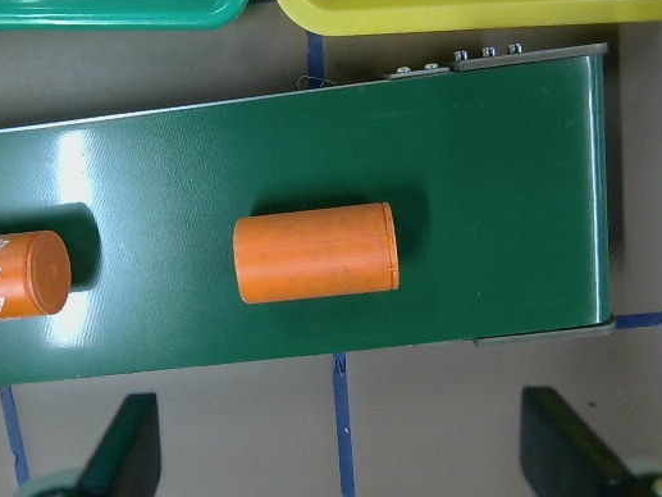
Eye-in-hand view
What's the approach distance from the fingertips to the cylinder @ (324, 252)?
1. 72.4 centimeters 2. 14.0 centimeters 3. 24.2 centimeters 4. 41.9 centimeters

2

